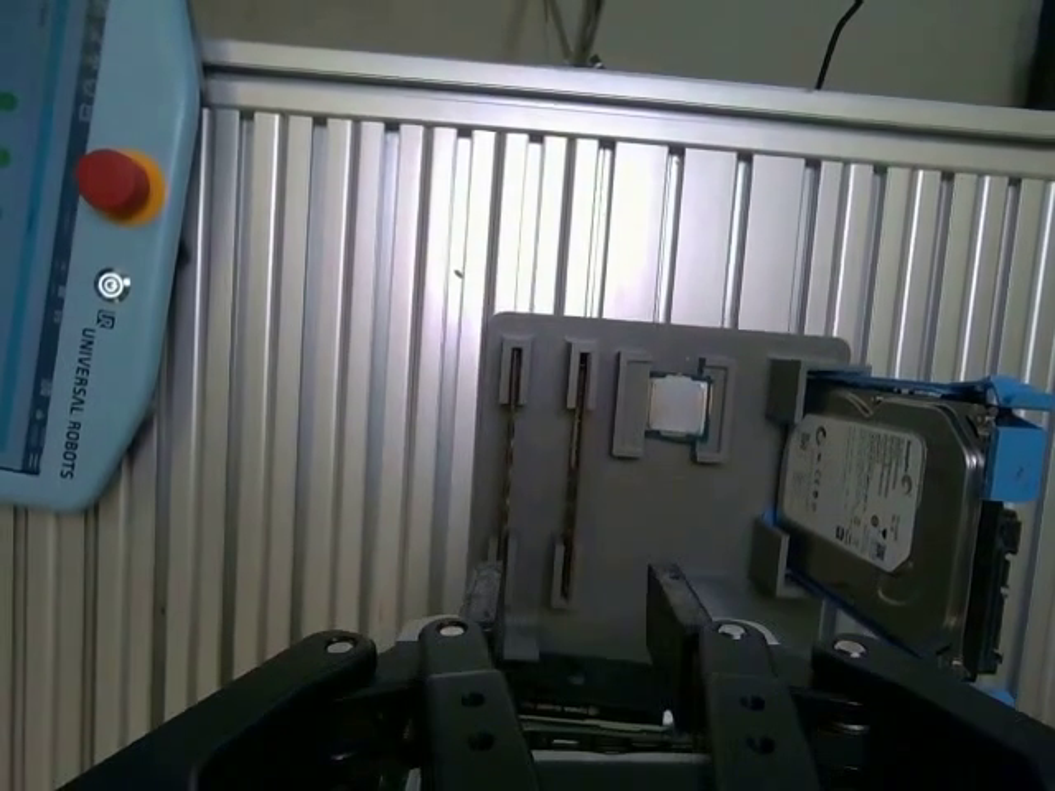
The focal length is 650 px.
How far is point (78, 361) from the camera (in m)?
0.330
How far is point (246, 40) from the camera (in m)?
0.356
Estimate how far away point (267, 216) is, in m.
0.358
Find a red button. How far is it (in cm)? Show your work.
Location: (111, 180)
Opposite edges: (98, 210), (126, 155)
Span in pixels = sqrt((126 - 98)**2 + (210 - 155)**2) = 62 px
Physical span ~ 2.9 cm
Distance from the camera = focal length * physical span / span in pixels = 650 * 2.9 / 62 = 30.4 cm
